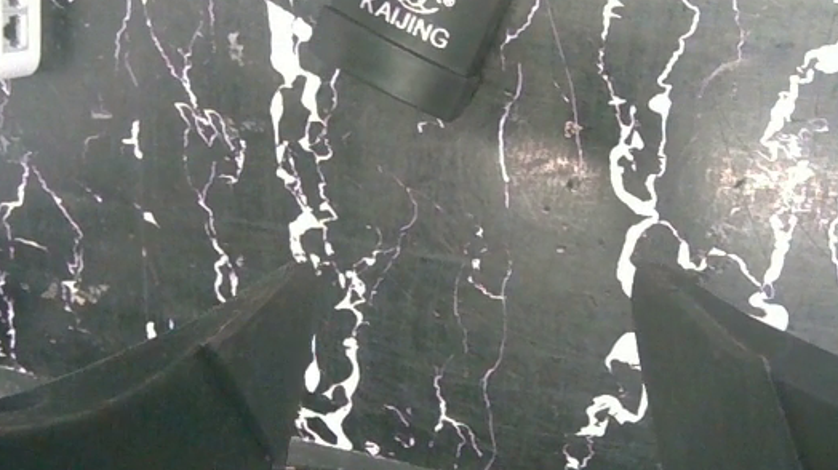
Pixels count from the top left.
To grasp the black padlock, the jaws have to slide left.
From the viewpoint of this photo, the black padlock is 22.5 cm away.
